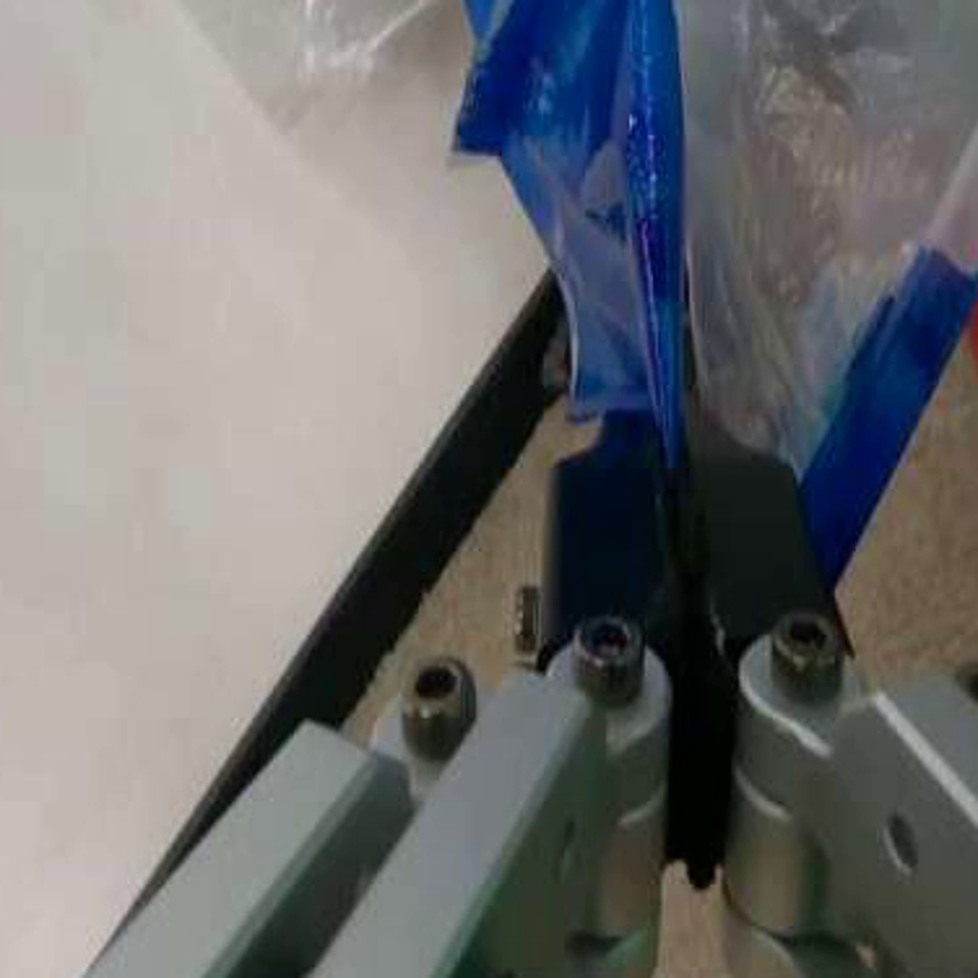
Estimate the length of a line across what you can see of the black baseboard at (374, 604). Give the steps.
Physical size ≈ 4.5 cm
Edge pixels: (342, 584), (405, 625)
Apparent size = sqrt((405 - 342)^2 + (625 - 584)^2) = 75 px
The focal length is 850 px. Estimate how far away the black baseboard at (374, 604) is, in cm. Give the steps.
Distance from the camera = focal length * physical size / apparent size = 850 * 4.5 / 75 = 51.0 cm
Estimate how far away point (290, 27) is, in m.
0.39
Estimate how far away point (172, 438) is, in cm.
45.5
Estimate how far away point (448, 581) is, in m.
0.54
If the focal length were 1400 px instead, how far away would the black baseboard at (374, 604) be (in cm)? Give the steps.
Distance from the camera = focal length * physical size / apparent size = 1400 * 4.5 / 75 = 84.0 cm
